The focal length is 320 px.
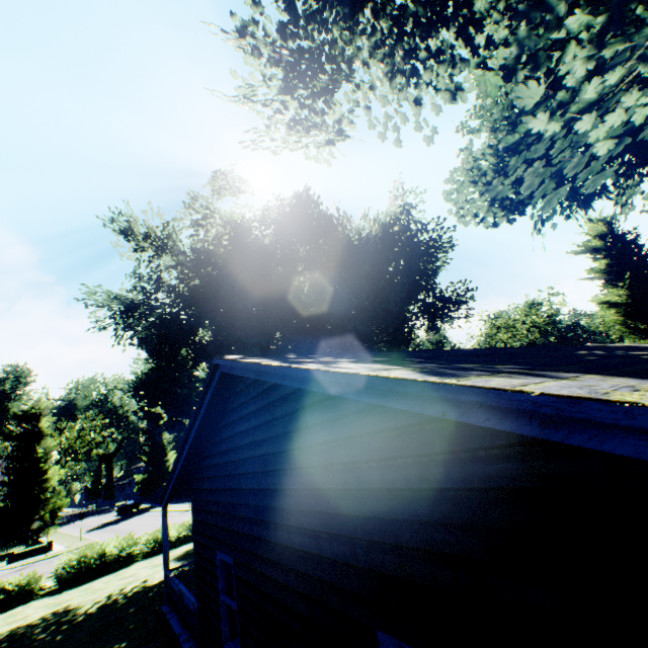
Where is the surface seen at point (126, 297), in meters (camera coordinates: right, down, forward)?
(-12.19, -1.65, 19.95)

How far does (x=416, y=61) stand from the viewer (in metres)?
8.40

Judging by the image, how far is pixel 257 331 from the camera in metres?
22.1

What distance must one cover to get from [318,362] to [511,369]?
1.81 metres

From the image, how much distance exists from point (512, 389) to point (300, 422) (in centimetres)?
303

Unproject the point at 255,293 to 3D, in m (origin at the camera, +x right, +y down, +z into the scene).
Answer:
(-4.35, -1.96, 20.61)

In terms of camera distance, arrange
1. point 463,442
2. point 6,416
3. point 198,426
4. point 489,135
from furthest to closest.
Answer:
1. point 6,416
2. point 489,135
3. point 198,426
4. point 463,442

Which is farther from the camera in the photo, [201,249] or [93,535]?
[93,535]

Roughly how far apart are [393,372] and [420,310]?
22.4 meters

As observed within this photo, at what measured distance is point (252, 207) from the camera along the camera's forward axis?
22.8 metres

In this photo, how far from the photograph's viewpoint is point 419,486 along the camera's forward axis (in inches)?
101

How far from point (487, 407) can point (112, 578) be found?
2236 centimetres

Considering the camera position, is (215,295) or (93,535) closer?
(215,295)

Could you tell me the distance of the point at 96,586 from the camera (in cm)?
1554

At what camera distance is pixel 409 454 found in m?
2.65

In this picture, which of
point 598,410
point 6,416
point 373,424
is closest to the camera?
point 598,410

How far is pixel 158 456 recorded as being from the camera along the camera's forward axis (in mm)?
54000

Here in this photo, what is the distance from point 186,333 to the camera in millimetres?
20812

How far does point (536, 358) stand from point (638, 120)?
193 inches

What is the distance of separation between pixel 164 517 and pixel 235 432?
8.96 m

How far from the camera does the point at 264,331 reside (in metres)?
22.4

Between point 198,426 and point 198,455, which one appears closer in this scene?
point 198,426

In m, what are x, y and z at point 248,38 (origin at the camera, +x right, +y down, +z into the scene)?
(-1.85, -6.97, 7.93)
